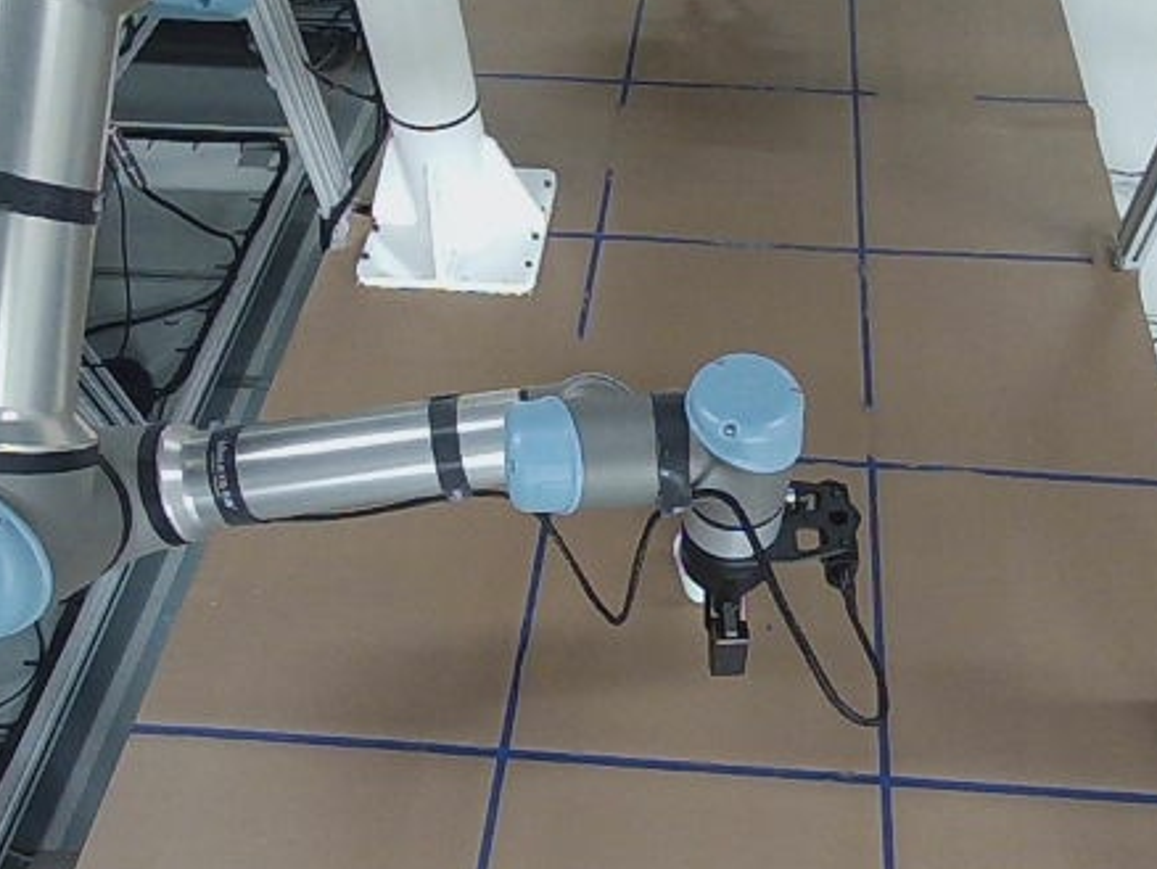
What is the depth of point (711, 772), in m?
1.01
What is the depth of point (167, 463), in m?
0.71
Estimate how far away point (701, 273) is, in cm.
144.1
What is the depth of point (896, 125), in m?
1.64
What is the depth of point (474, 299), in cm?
140.4
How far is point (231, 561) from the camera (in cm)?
115.4
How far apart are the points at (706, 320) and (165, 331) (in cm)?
162.0
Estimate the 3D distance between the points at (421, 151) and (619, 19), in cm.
73.2
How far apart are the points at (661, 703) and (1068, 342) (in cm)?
77.1
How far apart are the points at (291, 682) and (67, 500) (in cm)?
51.5
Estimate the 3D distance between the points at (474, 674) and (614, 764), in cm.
18.8
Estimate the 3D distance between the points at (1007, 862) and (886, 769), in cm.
14.3
